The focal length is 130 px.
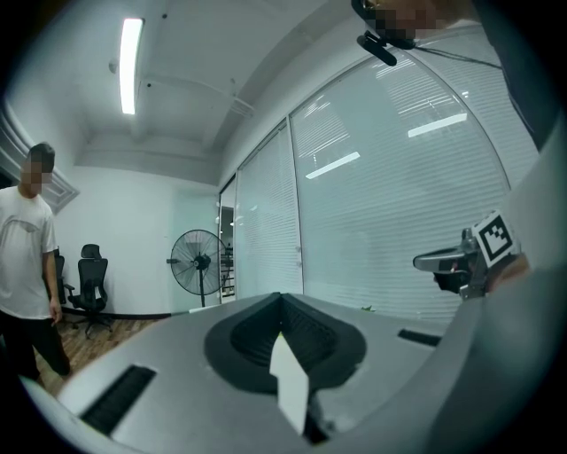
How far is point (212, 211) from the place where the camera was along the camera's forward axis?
2446 millimetres

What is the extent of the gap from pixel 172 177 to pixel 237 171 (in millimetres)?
1401

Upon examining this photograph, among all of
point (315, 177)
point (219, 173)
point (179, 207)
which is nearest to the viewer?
point (315, 177)

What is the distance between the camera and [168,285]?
1.723 metres

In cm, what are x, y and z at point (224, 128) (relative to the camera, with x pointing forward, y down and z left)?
(220.8, -199.2, 116.6)

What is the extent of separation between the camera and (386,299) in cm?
45.7

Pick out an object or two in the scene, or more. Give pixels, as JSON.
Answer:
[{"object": "glass wall", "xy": [390, 176]}]

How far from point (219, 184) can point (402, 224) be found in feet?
9.637

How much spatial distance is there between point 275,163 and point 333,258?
0.963 m

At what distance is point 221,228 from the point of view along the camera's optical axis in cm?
250.7

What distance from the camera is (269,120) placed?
1.292 m

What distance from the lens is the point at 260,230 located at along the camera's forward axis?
1.237m

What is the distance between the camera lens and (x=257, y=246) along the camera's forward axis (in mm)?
1248

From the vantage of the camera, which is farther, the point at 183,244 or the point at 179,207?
the point at 179,207

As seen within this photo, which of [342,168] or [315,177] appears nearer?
[342,168]

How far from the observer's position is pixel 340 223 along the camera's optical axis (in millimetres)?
669

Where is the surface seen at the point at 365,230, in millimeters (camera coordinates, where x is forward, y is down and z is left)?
(570, 15, -389)

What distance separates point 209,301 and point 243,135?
2959 millimetres
